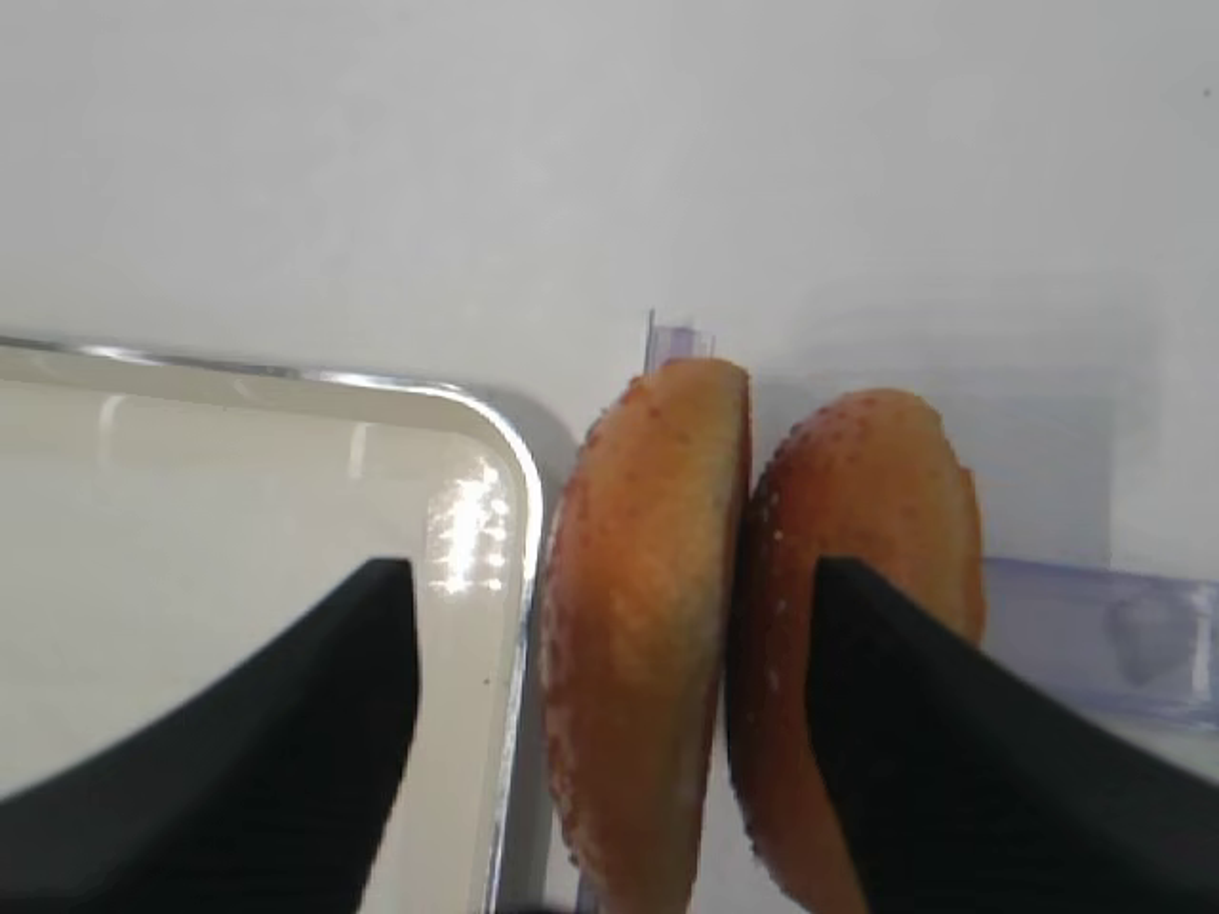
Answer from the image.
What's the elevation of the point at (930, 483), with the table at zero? Approx. 8.7 cm
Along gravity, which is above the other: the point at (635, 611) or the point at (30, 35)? The point at (635, 611)
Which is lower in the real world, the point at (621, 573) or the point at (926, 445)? The point at (926, 445)
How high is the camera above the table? Approx. 23.4 cm
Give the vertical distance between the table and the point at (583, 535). Approx. 10.3 cm
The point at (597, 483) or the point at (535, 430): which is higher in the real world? The point at (597, 483)
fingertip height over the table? Approx. 11.1 cm
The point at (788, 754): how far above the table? Approx. 8.5 cm
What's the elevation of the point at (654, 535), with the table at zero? Approx. 11.0 cm
